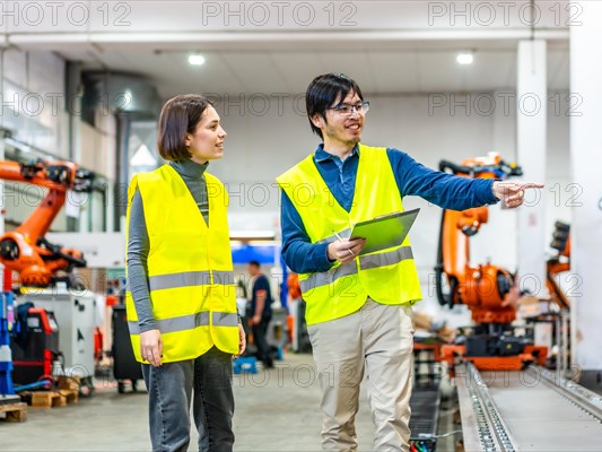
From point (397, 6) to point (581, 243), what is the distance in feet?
14.4

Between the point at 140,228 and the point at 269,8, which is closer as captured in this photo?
the point at 140,228

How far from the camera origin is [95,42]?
12598 mm

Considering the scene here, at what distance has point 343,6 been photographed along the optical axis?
12299 mm

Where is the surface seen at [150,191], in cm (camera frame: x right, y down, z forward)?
(-50, -11, 315)

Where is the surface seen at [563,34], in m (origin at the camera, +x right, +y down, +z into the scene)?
(3.46, -2.53, 12.39)

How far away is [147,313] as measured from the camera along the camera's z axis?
3059 millimetres

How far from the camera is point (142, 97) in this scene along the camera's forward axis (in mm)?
18916

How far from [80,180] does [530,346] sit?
16.4ft

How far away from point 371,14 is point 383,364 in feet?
32.5

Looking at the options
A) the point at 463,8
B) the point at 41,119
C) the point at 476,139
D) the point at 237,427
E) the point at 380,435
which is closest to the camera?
the point at 380,435

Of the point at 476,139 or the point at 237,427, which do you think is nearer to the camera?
the point at 237,427

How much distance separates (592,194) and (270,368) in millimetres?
6056

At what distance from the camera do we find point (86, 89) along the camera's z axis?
60.8 ft

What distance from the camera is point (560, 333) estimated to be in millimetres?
11609

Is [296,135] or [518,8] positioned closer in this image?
[518,8]

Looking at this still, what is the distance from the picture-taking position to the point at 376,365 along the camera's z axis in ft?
10.1

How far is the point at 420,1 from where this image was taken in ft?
40.3

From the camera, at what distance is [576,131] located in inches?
381

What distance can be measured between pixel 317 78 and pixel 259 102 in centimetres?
1846

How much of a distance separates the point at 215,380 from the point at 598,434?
2.61m

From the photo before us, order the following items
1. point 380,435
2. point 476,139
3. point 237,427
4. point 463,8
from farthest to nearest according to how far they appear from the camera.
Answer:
point 476,139
point 463,8
point 237,427
point 380,435

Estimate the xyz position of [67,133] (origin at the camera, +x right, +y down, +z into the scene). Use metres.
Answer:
(-4.34, -1.71, 17.56)
